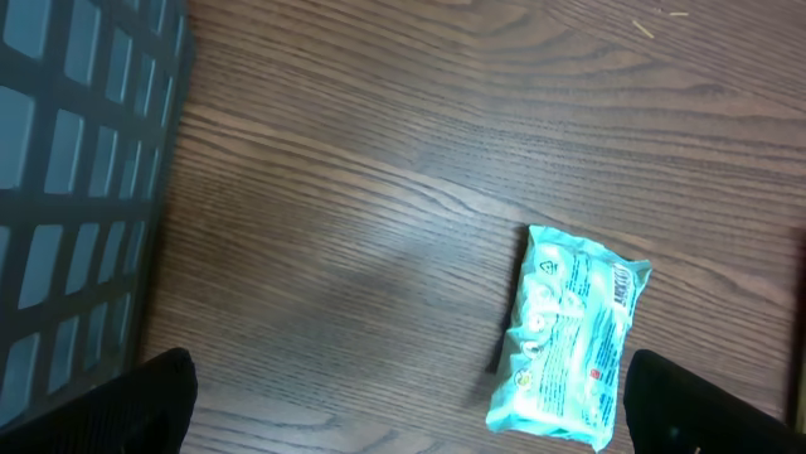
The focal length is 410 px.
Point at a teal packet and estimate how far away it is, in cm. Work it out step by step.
Pixel: (581, 285)
Edges: (510, 327), (621, 352)
Size in pixels = √((621 - 510)² + (352 - 327)²) = 114 px
Real size ≈ 6.8 cm
Distance from the camera = focal length × real size / size in pixels = 410 × 6.8 / 114 = 24.5 cm
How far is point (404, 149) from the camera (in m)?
0.264
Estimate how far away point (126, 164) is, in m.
0.193
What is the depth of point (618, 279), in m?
0.252
